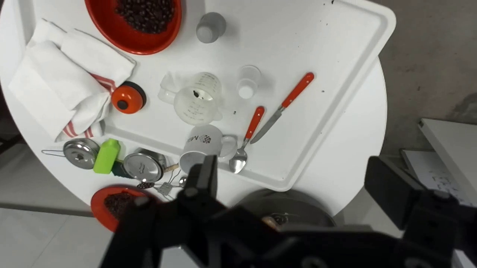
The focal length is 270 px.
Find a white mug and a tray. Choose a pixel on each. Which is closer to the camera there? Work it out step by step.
White mug: at (206, 142), depth ~ 60.2 cm
Tray: at (320, 36), depth ~ 48.5 cm
Compare the depths: 48.5 < 60.2
Answer: tray
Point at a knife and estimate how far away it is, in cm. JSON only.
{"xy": [308, 77], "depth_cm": 52.2}
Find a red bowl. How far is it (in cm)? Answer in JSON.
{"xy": [138, 43], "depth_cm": 49.3}
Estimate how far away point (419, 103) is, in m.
1.371
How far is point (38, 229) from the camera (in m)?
1.191
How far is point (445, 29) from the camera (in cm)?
115.0
